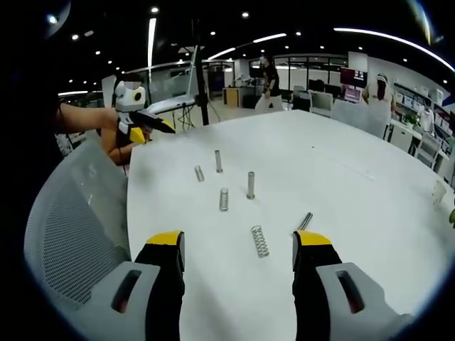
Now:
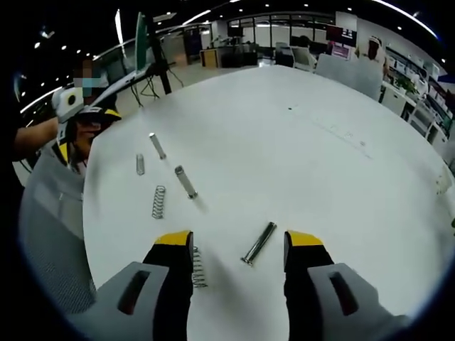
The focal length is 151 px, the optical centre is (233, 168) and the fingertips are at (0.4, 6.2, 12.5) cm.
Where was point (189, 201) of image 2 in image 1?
[248, 200]
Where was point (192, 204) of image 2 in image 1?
[251, 202]
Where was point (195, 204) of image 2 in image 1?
[253, 203]
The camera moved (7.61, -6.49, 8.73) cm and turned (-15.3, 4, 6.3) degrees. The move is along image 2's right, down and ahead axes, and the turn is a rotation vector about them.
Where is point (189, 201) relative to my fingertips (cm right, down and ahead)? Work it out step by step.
Same point in image 1: (248, 200)
Lens distortion: too large to triangulate
Depth by eye ≈ 20.9 cm
Right of the camera ≈ -6.4 cm
Down from the camera ≈ 4.8 cm
From the fingertips = (right, down, depth) − fingertips = (-6.4, 4.8, 20.9) − (0.4, 6.2, 12.5) = (-6.8, -1.4, 8.4) cm
Between the fingers? no
